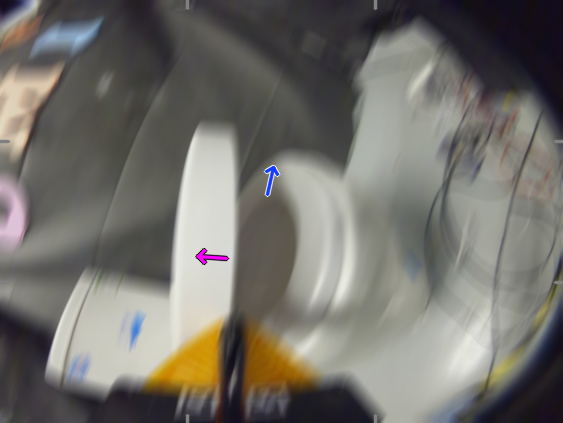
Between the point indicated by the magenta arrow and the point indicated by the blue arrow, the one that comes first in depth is the point indicated by the magenta arrow.
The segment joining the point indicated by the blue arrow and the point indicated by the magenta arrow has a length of 21.4 centimetres.
